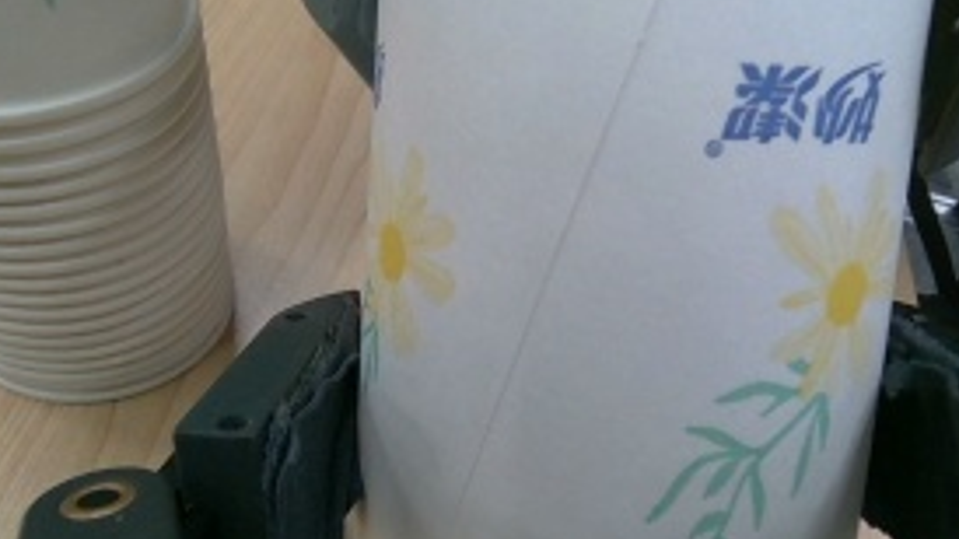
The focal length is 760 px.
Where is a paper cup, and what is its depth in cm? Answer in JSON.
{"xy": [652, 71], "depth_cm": 6.1}
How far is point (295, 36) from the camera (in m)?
0.30
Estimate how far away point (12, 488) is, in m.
0.18
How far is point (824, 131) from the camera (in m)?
0.06
